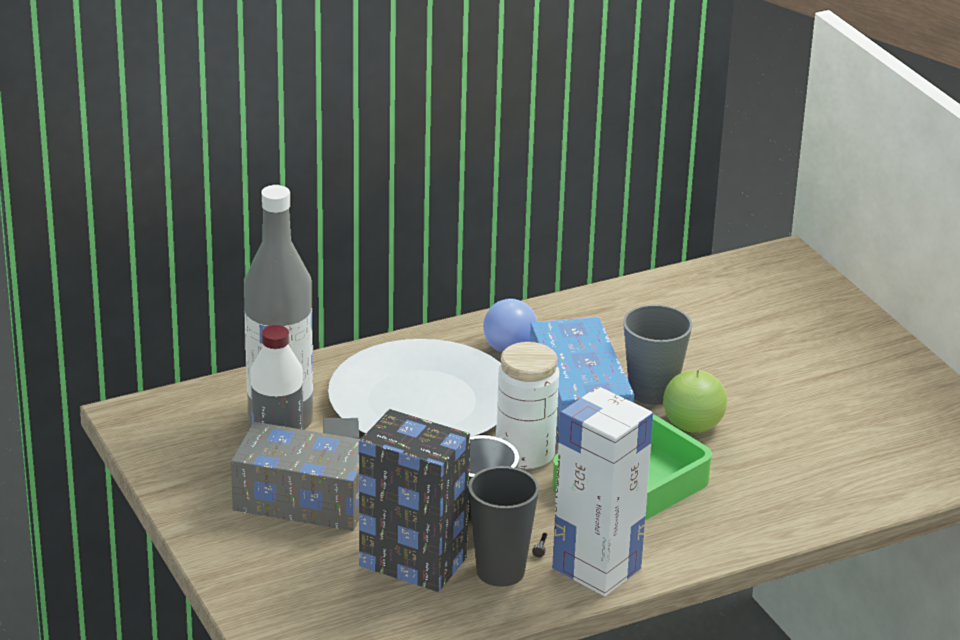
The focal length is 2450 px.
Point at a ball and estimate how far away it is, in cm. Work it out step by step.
Pixel: (508, 324)
Edges: (484, 333), (533, 313)
Apparent span = sqrt((533 - 484)^2 + (333 - 313)^2) = 53 px
Physical span ≈ 6.4 cm
Depth = focal length * physical span / apparent span = 2450 * 6.4 / 53 = 295.8 cm
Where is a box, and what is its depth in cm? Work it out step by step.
Pixel: (601, 490)
Edges: (593, 589), (608, 391)
Apparent span = sqrt((608 - 593)^2 + (589 - 391)^2) = 199 px
Physical span ≈ 21.8 cm
Depth = focal length * physical span / apparent span = 2450 * 21.8 / 199 = 268.4 cm
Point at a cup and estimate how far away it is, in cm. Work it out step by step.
Pixel: (655, 349)
Edges: (625, 347), (683, 361)
Apparent span = sqrt((683 - 625)^2 + (361 - 347)^2) = 60 px
Physical span ≈ 7.0 cm
Depth = focal length * physical span / apparent span = 2450 * 7.0 / 60 = 285.8 cm
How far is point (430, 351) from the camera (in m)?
2.96
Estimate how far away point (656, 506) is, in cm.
270.9
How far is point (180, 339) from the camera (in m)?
3.17
